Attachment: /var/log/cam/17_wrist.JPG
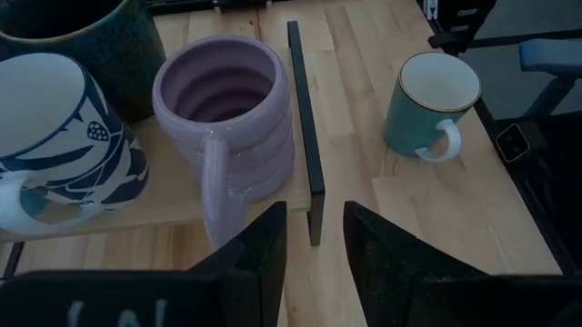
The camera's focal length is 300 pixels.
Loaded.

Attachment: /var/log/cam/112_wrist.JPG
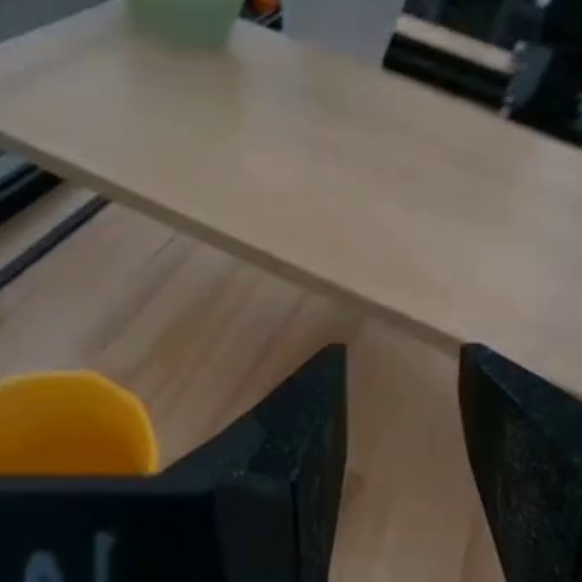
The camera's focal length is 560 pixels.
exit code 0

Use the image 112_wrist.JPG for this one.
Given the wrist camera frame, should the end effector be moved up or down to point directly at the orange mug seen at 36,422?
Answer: Down, in the image.
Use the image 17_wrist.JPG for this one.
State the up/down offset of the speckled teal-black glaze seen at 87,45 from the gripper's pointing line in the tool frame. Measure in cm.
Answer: Moving 6.5 cm up aligns it.
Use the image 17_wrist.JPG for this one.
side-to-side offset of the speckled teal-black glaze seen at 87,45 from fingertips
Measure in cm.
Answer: About 15.1 cm to the left.
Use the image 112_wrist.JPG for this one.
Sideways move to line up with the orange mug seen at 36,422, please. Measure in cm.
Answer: Close to 14.9 cm to the left.
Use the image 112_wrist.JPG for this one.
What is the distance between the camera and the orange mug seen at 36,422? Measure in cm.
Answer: Depth: 23.9 cm.
